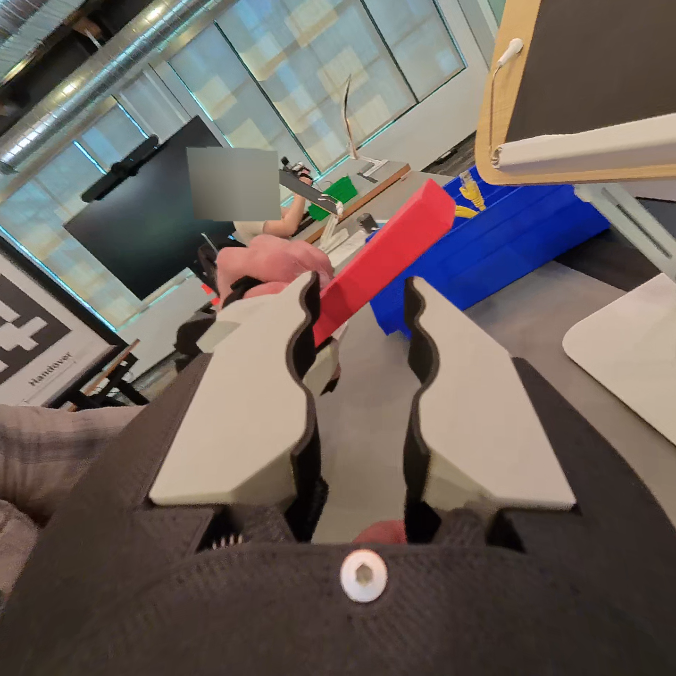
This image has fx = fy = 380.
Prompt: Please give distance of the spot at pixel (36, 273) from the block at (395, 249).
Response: 0.879 m.

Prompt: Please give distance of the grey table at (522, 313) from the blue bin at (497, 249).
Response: 0.080 m.

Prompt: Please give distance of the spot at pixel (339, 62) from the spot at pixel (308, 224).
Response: 3.381 m.

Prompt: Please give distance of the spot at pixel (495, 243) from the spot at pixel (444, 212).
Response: 0.333 m.

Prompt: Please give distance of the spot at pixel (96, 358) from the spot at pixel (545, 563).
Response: 0.912 m.

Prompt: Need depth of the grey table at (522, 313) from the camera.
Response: 0.391 m.

